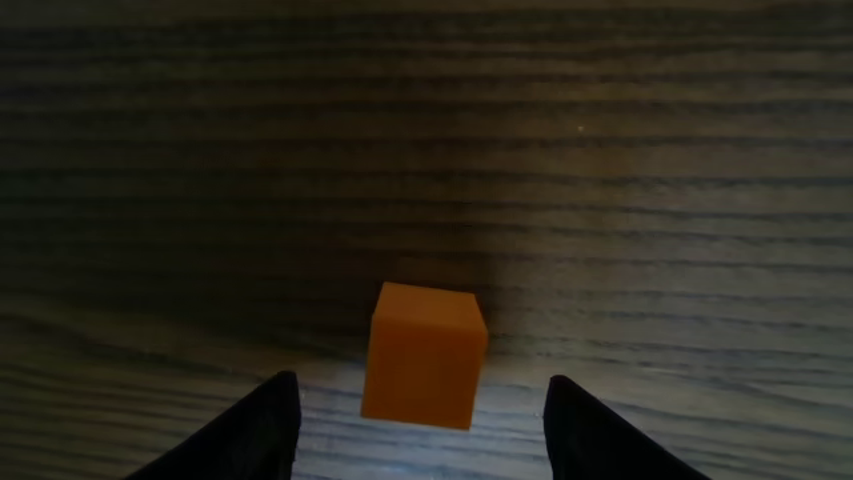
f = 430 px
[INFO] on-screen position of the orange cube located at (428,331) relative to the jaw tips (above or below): Above.
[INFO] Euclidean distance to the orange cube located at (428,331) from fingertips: 1.6 cm.
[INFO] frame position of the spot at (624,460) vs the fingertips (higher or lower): Lower.
